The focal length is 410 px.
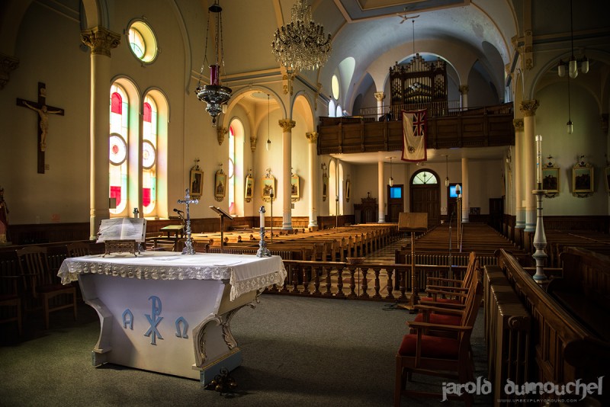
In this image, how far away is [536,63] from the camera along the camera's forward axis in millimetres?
10742

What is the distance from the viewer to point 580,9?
10.3 meters

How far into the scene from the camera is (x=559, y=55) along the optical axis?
10.6m

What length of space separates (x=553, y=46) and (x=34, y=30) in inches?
486

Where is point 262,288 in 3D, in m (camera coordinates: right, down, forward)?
(-0.39, 0.77, 3.71)

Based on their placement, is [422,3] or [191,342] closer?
[191,342]

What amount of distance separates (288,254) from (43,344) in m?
4.50

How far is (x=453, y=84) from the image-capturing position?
72.3 feet

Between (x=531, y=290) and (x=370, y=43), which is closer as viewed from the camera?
(x=531, y=290)

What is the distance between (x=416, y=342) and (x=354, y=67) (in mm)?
18655

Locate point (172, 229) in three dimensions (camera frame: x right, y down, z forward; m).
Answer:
(-3.25, 0.65, 9.99)

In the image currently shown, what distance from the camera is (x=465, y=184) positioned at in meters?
18.4

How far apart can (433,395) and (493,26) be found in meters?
15.3

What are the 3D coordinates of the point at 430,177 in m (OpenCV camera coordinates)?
(6.93, -1.45, 22.48)

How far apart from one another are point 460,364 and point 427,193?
20636 millimetres

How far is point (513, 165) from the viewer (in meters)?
14.2

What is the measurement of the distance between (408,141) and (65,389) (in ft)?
43.8

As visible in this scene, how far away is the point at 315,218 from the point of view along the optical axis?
55.0ft

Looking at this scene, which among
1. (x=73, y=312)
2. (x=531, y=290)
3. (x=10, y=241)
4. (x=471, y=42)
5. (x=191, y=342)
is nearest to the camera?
(x=531, y=290)

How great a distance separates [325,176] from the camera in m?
18.3

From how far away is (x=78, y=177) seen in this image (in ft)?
31.0

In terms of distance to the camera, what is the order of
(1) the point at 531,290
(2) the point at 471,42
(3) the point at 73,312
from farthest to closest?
(2) the point at 471,42 → (3) the point at 73,312 → (1) the point at 531,290
